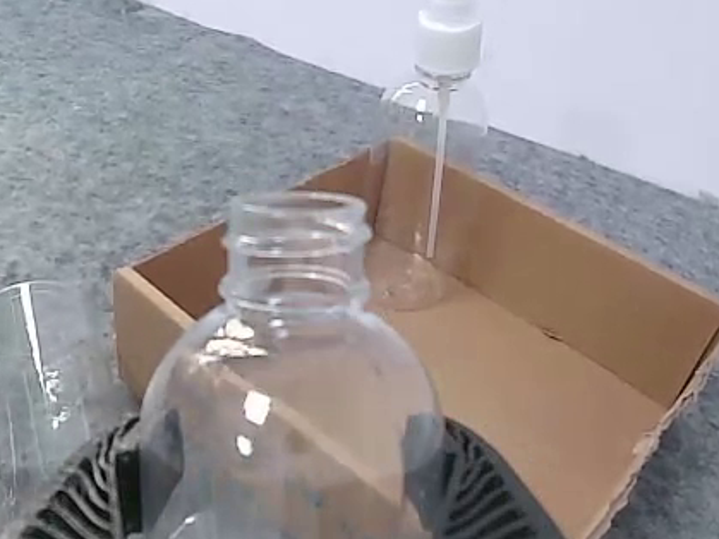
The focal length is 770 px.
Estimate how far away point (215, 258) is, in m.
0.315
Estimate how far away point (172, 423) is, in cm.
11.0
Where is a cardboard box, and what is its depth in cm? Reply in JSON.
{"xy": [561, 347], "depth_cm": 37.5}
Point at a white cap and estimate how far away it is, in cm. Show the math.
Pixel: (448, 35)
Endpoints: (424, 8), (476, 8)
Size in pixels = 476 − 424 = 52 px
Real size ≈ 2.0 cm
Depth = focal length × real size / size in pixels = 770 × 2.0 / 52 = 29.6 cm
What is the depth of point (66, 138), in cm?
47.1
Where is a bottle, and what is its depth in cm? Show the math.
Pixel: (292, 450)
Endpoints: (141, 437), (443, 437)
Size in pixels = 443 − 141 = 302 px
Real size ≈ 4.4 cm
Depth = focal length × real size / size in pixels = 770 × 4.4 / 302 = 11.2 cm
